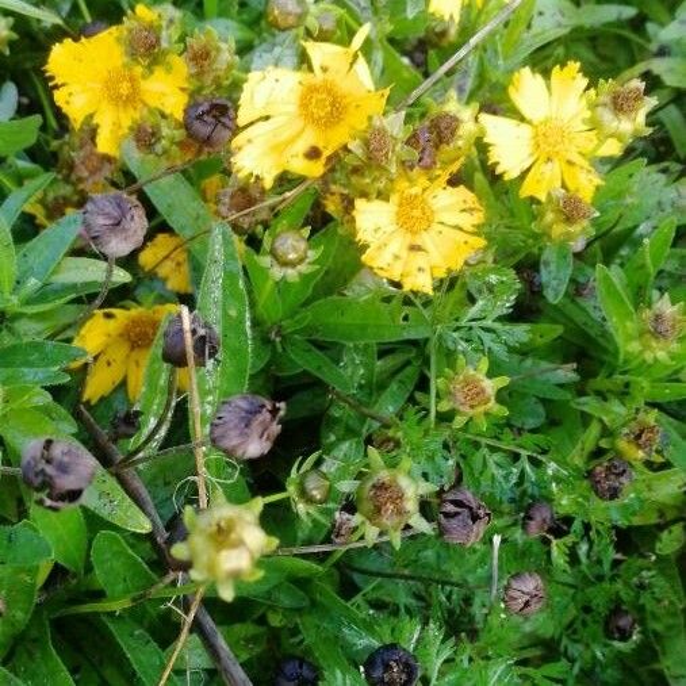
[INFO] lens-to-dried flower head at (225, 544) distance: 36.8 centimetres
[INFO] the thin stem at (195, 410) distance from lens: 41.6 centimetres
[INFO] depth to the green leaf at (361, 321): 47.7 centimetres
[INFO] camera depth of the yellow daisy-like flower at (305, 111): 48.3 centimetres
